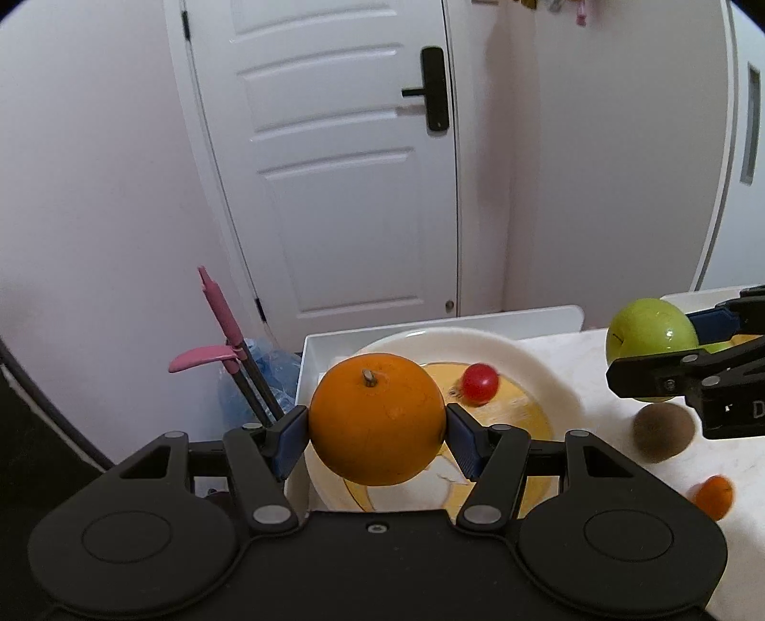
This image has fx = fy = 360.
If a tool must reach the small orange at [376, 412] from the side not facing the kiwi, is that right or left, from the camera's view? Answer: left
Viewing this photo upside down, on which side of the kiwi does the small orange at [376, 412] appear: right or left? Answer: right
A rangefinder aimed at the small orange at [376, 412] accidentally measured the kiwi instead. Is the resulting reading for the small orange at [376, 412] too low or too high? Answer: too high
